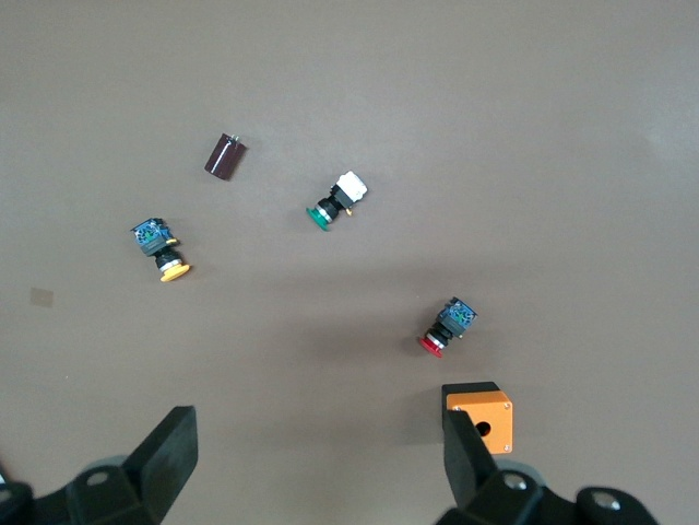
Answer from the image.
[INFO] d(the point at (594, 56), the point at (524, 158)) (centimetres): 15
[INFO] range to the point at (463, 228) (centimetres): 56
[INFO] farther of the point at (417, 452) and the point at (243, 53): point at (417, 452)
[INFO] range the point at (463, 228) to the point at (243, 53) (centimetres): 36
[INFO] viewer distance to the point at (524, 158) (centimetres): 55
